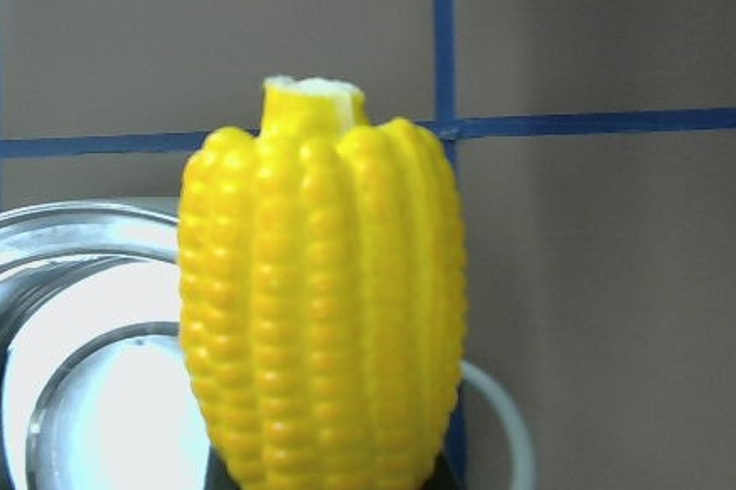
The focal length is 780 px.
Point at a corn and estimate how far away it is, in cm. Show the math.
Pixel: (322, 228)
Opposite edges: (181, 337), (462, 337)
Size in the image = 462 - 181 = 281 px
Real size: about 4.8 cm
Distance from the camera = focal length * real size / size in the image = 780 * 4.8 / 281 = 13.3 cm
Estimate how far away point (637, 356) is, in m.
0.368
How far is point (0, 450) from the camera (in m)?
0.363
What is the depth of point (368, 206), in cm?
12.3
